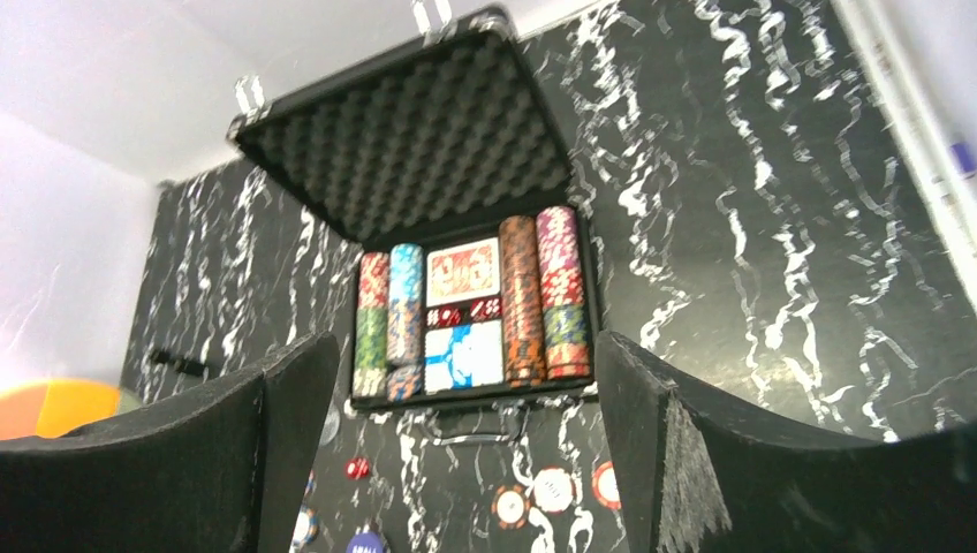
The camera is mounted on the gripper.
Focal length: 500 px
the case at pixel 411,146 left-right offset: left by 6.5 cm
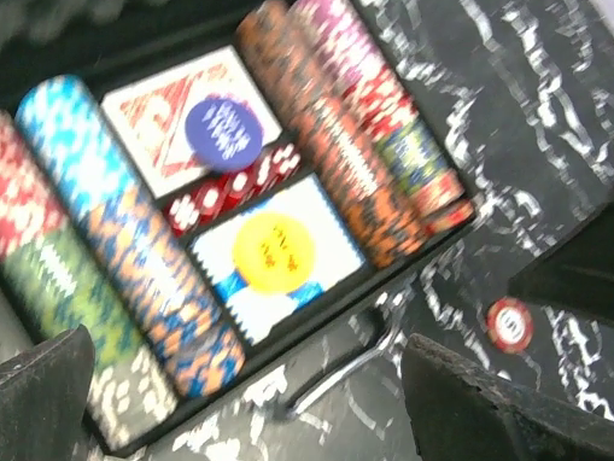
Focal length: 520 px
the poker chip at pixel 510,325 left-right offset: right by 19.6 cm
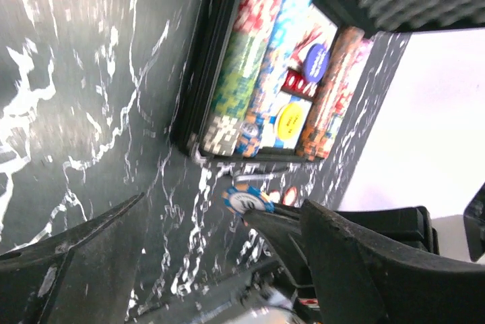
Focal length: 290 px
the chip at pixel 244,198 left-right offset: right by 1.6 cm
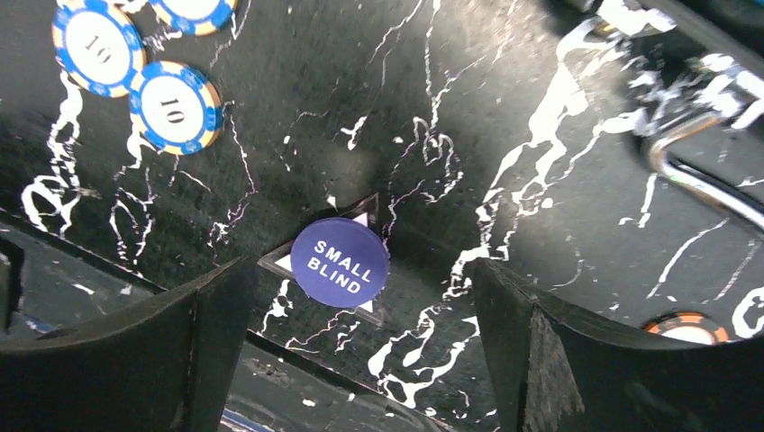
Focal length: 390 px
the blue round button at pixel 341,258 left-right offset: left by 1.2 cm
